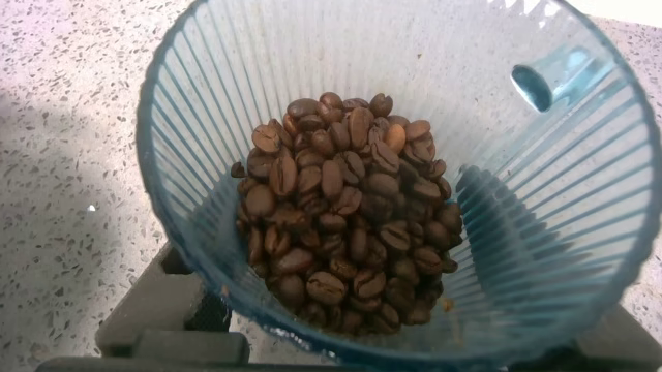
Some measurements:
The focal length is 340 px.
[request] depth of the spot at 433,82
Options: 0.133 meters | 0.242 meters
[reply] 0.133 meters
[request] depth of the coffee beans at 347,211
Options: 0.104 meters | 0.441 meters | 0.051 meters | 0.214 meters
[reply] 0.104 meters
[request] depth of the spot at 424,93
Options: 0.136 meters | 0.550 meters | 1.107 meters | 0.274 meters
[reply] 0.136 meters
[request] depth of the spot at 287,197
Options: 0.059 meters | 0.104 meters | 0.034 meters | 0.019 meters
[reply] 0.104 meters
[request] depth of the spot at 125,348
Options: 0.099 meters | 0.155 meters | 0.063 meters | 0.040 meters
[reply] 0.063 meters
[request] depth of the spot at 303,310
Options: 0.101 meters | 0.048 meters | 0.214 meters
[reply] 0.101 meters
